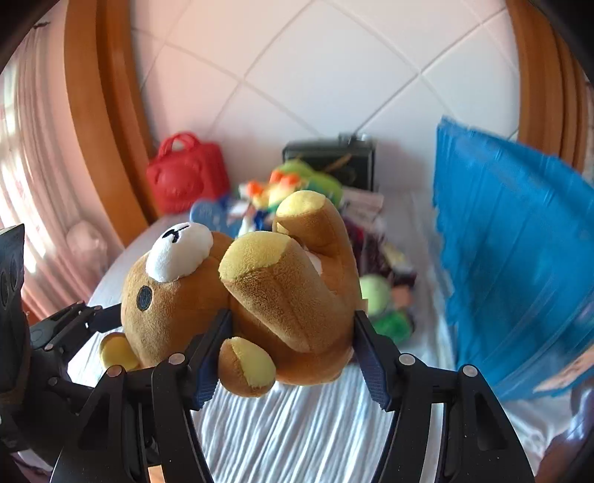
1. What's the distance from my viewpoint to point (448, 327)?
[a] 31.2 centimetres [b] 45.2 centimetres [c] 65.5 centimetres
[a]
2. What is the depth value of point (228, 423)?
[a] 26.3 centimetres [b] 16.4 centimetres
[a]
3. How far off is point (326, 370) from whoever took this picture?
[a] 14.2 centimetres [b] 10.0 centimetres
[b]
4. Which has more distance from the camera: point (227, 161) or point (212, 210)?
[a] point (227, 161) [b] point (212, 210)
[a]
